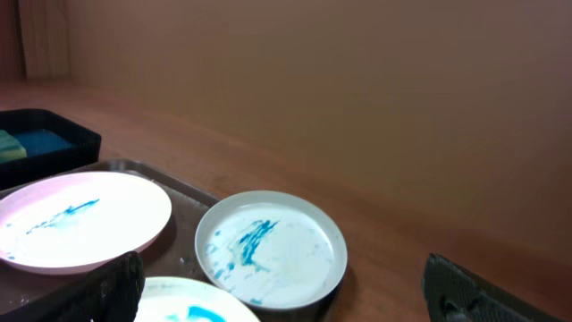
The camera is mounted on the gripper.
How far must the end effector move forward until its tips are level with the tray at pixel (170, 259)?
approximately 17.9 centimeters
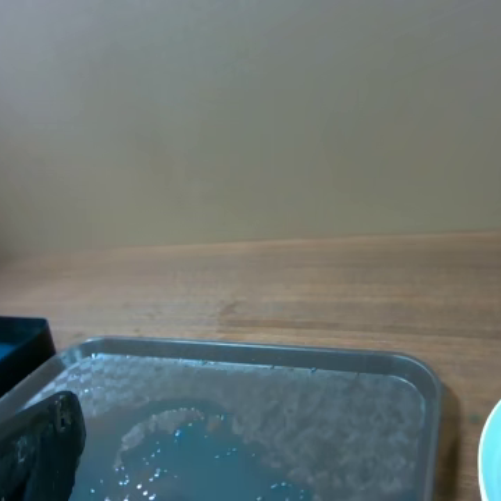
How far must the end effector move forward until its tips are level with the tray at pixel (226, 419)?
approximately 20.2 centimeters
